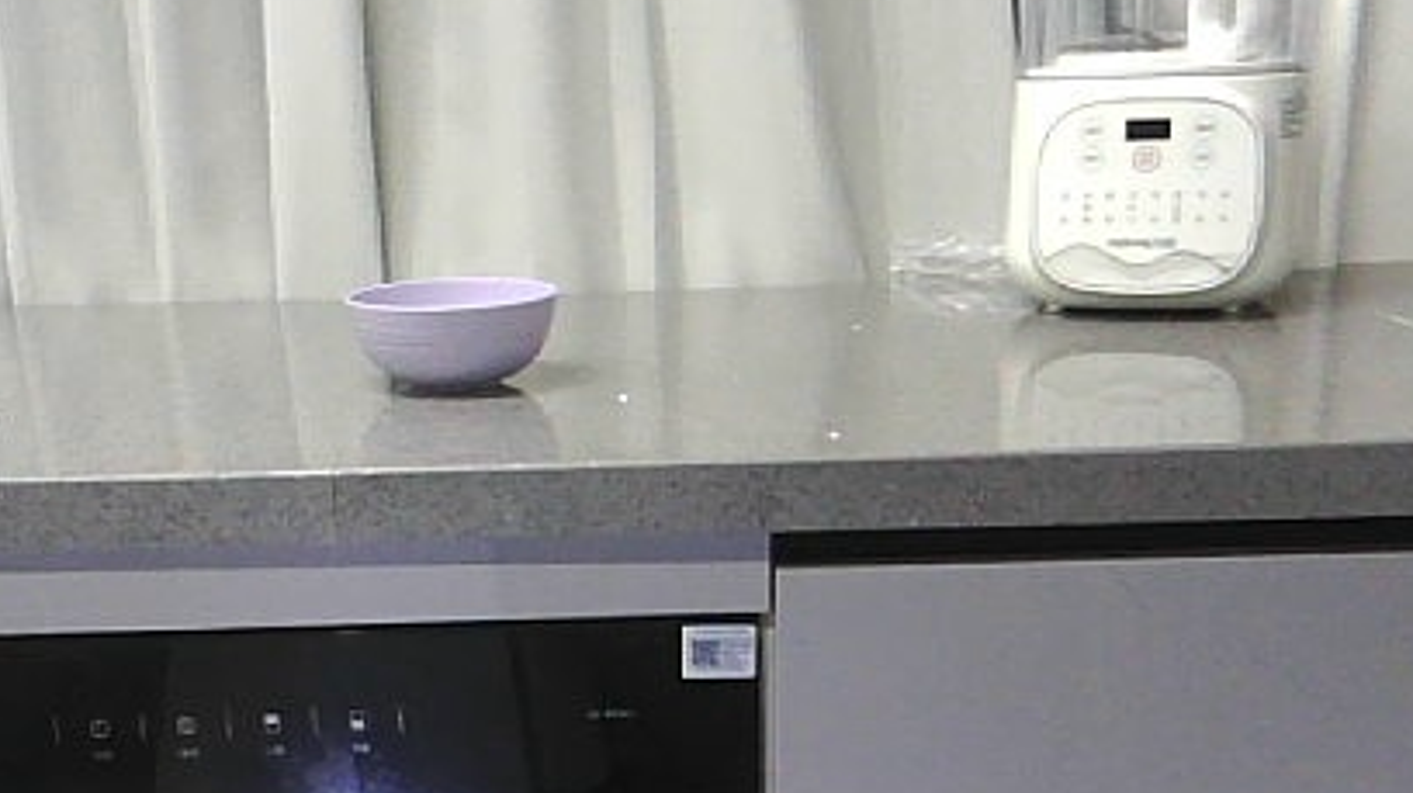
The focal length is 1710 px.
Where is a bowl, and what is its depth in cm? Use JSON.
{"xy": [441, 334], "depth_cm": 101.1}
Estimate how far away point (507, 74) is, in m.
1.426
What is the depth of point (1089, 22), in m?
1.367
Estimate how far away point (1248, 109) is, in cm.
114.2
